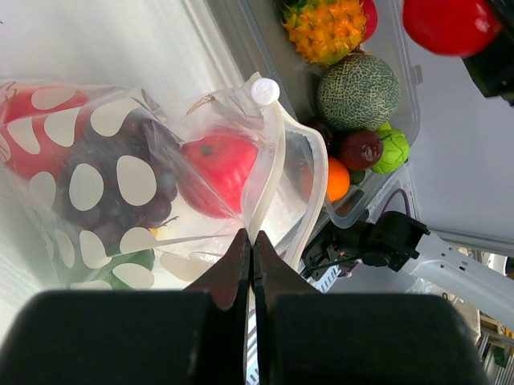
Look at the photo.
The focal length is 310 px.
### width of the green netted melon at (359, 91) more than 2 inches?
Yes.

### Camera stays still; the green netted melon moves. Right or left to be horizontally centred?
Left.

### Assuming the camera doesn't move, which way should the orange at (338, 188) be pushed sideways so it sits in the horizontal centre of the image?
Left.

